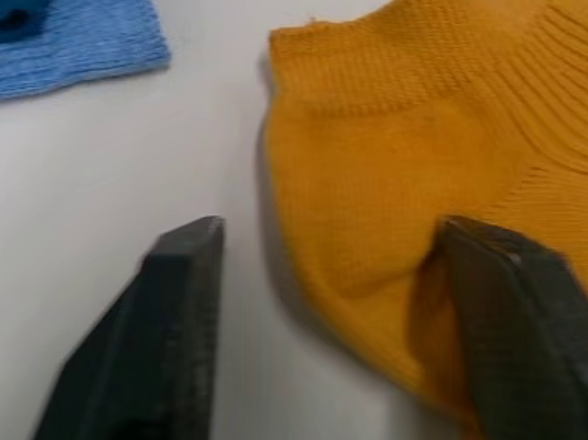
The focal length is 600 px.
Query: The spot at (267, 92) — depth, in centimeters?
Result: I'd say 11.9 centimeters.
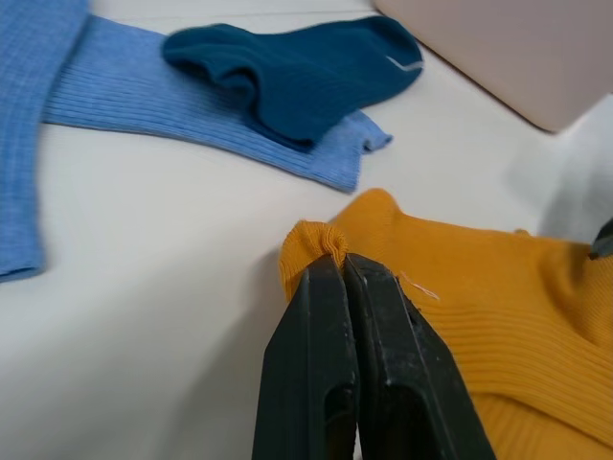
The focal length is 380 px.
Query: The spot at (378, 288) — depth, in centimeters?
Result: I'd say 7.6 centimeters.
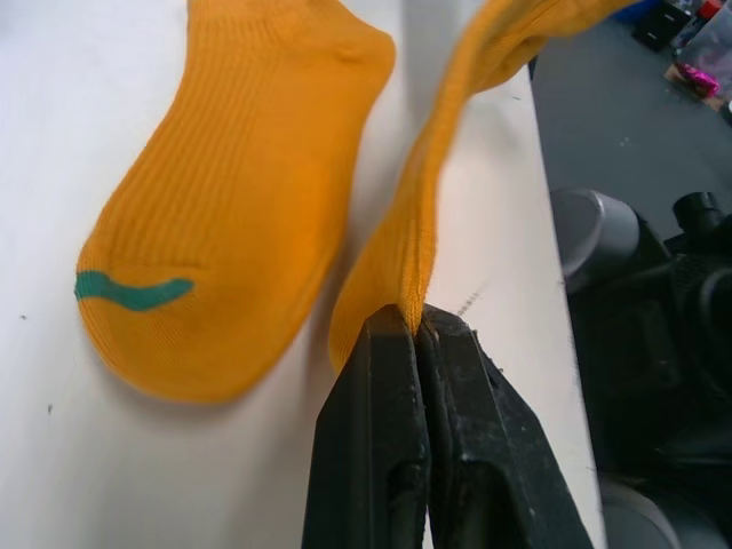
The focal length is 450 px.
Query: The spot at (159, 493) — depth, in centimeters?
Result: I'd say 11.6 centimeters.
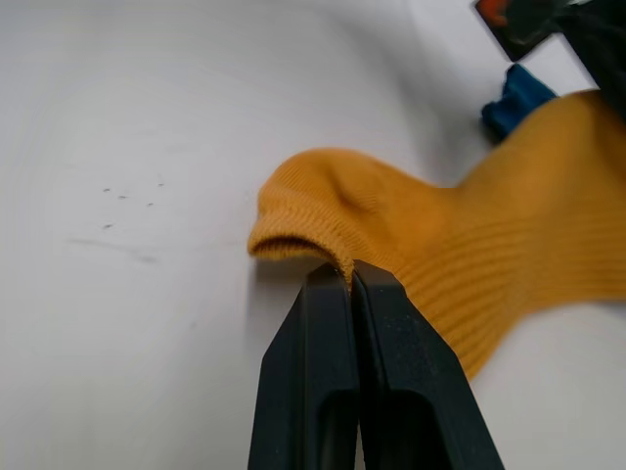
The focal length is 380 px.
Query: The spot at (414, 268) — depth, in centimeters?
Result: I'd say 11.4 centimeters.
